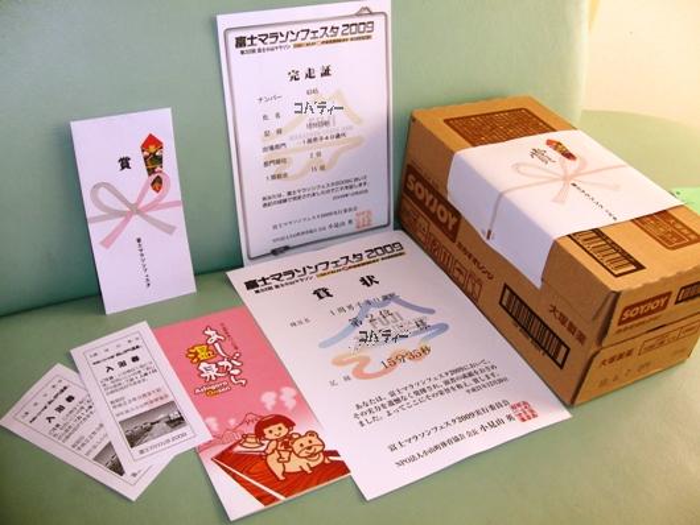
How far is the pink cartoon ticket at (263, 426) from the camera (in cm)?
64.0
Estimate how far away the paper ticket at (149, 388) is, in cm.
63.4
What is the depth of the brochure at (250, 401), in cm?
64.0
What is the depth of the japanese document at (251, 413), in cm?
64.0
